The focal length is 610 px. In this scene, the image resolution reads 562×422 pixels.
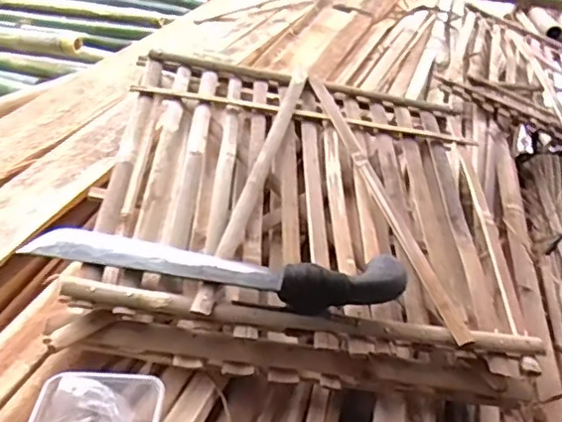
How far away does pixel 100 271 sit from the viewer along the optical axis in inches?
24.08

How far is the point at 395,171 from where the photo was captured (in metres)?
0.83

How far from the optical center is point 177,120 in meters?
0.82

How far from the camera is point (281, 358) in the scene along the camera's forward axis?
60.3cm

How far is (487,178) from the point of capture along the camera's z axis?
0.96 meters

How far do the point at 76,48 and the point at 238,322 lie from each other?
1.86m

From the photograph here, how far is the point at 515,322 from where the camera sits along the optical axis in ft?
2.18

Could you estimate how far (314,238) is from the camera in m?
0.71

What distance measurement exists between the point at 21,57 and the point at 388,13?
146.8 cm

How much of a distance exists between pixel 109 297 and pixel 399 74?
2.569 ft

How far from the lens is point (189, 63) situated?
0.92 meters

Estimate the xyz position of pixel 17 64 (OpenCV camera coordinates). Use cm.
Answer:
(-97.7, -54.4, 224.4)

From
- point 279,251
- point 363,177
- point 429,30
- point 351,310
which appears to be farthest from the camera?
point 429,30

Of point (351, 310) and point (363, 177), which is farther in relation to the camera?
point (363, 177)

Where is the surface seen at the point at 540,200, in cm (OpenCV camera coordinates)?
(45.3, -1.9, 105.6)

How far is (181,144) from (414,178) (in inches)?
12.52

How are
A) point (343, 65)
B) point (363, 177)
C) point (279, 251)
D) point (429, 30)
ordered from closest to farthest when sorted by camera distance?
point (279, 251) → point (363, 177) → point (343, 65) → point (429, 30)

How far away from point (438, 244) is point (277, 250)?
0.650ft

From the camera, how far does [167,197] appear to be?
721mm

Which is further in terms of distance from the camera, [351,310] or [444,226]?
[444,226]

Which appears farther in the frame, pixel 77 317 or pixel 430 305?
pixel 430 305

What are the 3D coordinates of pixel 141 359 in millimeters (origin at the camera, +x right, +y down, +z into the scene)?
(-137, 147, 596)

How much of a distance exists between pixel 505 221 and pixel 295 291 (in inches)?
17.75
